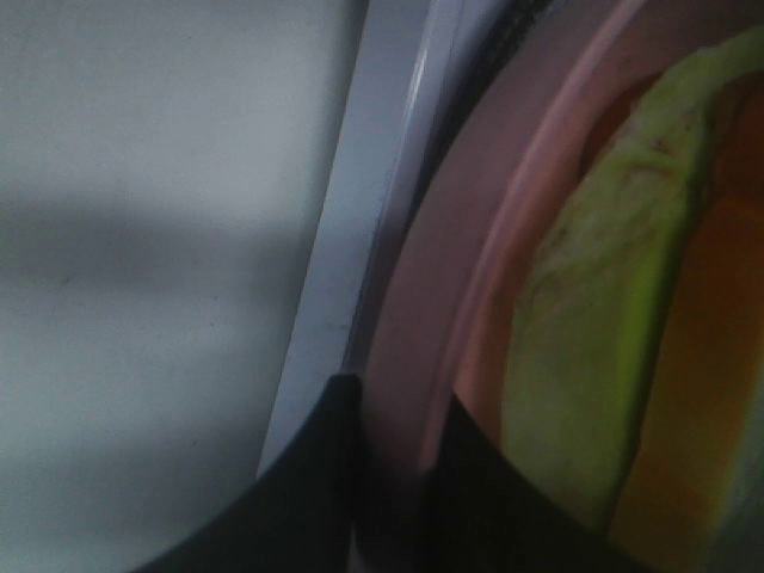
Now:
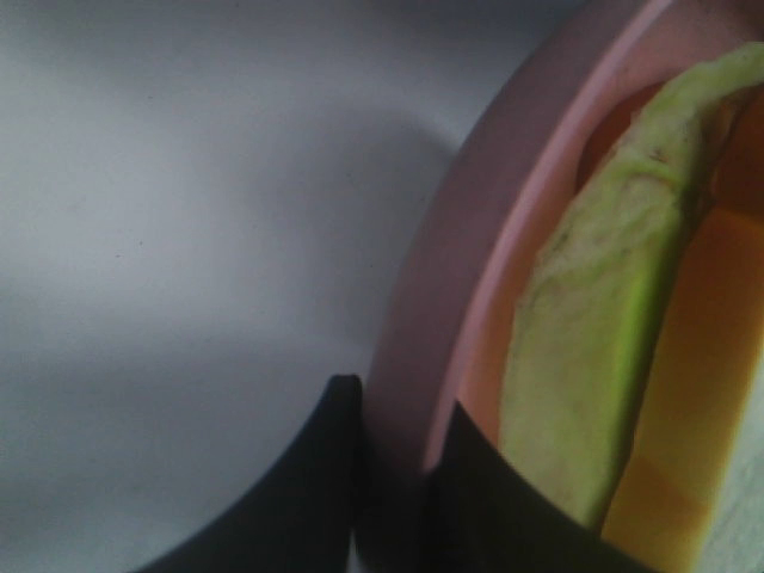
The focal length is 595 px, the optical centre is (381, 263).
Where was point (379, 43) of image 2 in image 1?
out of view
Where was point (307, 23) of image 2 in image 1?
out of view
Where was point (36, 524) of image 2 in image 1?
out of view
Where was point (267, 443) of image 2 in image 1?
out of view
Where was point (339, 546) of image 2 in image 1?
on the gripper
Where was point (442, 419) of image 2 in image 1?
on the gripper
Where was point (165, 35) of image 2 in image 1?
out of view
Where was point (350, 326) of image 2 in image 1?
out of view
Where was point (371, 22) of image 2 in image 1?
out of view
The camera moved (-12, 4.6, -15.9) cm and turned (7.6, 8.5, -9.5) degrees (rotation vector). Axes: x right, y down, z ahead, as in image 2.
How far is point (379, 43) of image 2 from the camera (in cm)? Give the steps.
Match in image 1: out of view, so can't triangulate
Depth ≈ 26.1 cm
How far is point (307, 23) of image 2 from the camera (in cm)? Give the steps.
Match in image 1: out of view, so can't triangulate
Depth ≈ 23.8 cm
